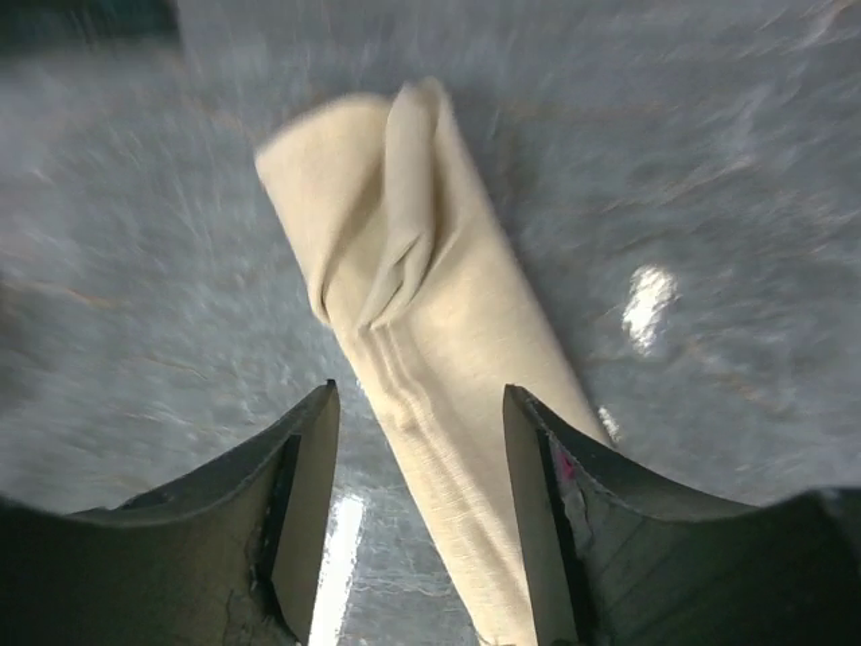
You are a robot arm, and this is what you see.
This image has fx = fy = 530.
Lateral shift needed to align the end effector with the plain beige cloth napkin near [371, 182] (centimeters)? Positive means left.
2.0
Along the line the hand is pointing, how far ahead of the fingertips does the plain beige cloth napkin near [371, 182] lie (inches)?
3.9
